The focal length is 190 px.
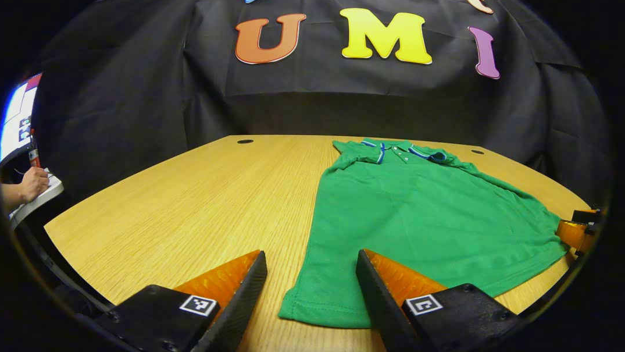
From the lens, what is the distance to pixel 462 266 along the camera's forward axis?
0.369 ft

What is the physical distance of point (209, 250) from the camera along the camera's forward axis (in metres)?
0.15

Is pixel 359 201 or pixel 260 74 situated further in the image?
pixel 260 74

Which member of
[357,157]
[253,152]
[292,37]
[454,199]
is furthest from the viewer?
[292,37]

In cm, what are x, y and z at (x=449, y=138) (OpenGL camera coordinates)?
(56.1, 17.7, -60.1)

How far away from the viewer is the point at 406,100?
57.4cm

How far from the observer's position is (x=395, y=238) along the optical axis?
0.545 feet

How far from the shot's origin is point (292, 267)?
0.14 m

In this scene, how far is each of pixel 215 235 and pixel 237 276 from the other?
96mm

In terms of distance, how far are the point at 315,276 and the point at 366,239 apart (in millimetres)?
68

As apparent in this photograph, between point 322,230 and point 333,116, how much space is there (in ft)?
1.89

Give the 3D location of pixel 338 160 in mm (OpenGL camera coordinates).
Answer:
(51, 36, -371)

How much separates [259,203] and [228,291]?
0.552 ft

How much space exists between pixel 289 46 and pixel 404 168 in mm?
676

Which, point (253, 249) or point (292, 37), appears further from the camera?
point (292, 37)

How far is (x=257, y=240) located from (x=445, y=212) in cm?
23.1

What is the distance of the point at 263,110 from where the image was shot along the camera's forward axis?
0.68 metres

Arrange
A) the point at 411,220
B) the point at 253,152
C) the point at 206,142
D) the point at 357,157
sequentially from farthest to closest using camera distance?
the point at 206,142
the point at 253,152
the point at 357,157
the point at 411,220

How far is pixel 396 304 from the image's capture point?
6.6cm

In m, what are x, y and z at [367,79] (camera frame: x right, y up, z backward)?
(0.196, 0.402, -0.576)

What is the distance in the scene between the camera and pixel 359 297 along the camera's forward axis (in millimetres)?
107

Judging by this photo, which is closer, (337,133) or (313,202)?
(313,202)

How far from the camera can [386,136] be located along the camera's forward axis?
0.66 m
